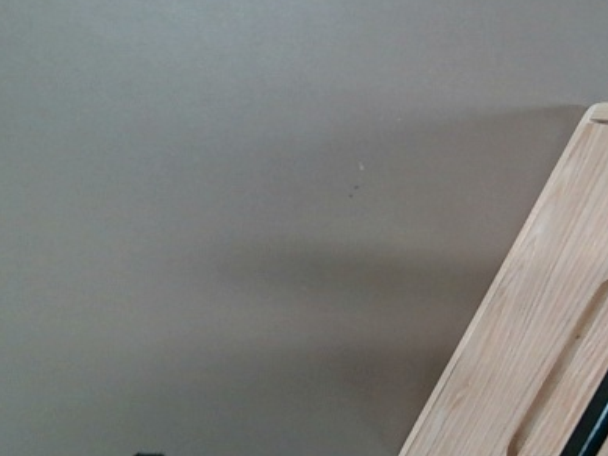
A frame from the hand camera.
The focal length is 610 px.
1. How far away from the viewer does the surface at (519, 199) sit, in cm? No need to be exact. Spell it out.
forty-six centimetres
2. Could you work out the distance between the surface at (466, 5) and the surface at (264, 391), in cm? No need to be exact. Spell it out.
thirty-four centimetres
3. From this vantage point, how far off is the surface at (338, 8), in cm? No need to be exact. Spell it out.
forty-four centimetres
4. Let me check the distance from the surface at (0, 211) to the surface at (82, 350). In cm, please. No need to be exact. Spell it out.
twelve centimetres
5. If I drew a straight line from the surface at (338, 8) to the surface at (519, 199), how long would it be, in cm? No need to be exact. Spell it out.
twenty centimetres
